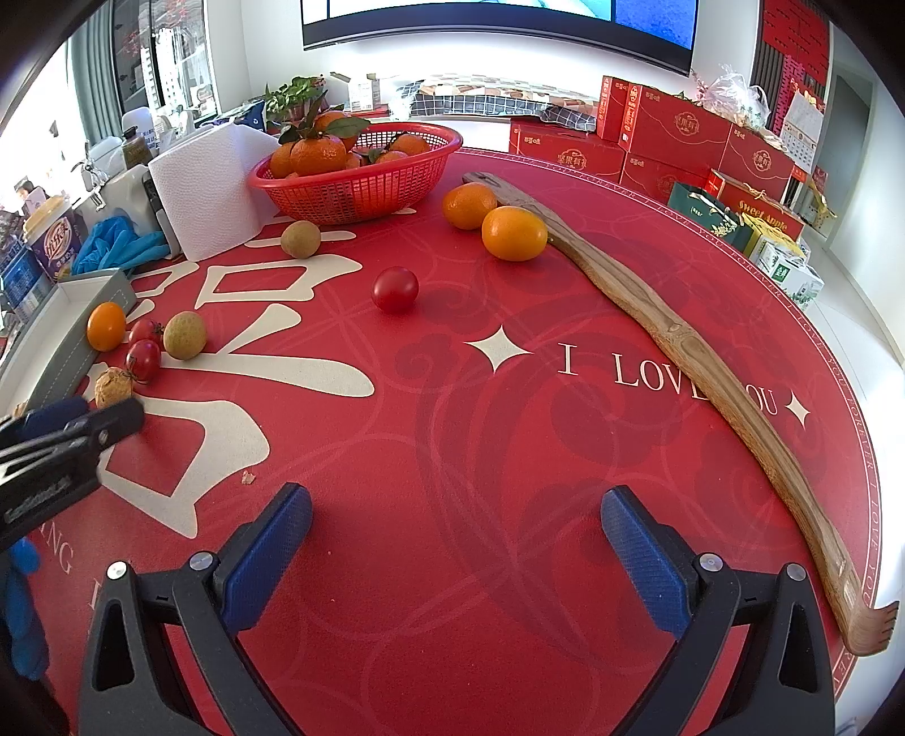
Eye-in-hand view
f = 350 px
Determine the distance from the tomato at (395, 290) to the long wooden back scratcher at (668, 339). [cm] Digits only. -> 13.6
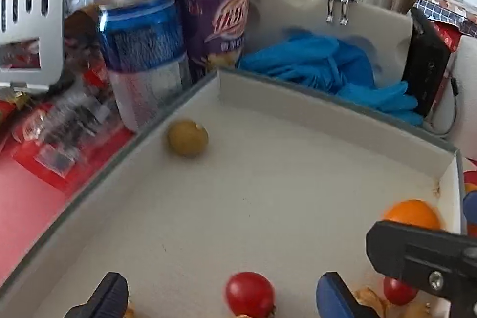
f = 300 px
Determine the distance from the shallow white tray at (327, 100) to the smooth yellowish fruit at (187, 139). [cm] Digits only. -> 10.9
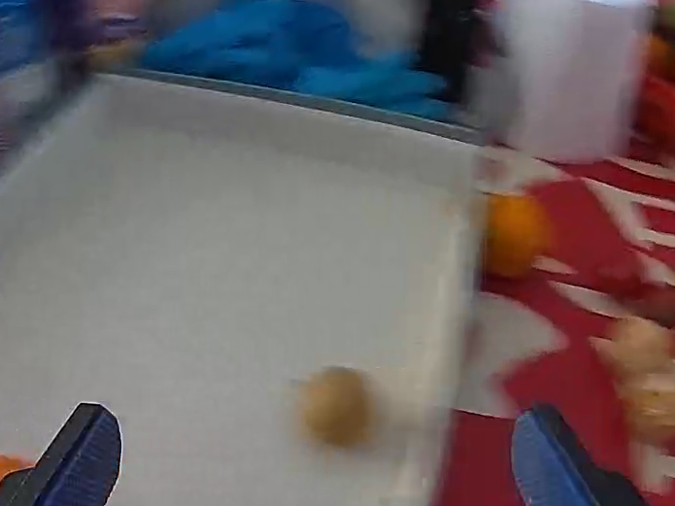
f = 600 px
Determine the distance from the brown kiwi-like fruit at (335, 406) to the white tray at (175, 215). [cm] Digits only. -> 12.9
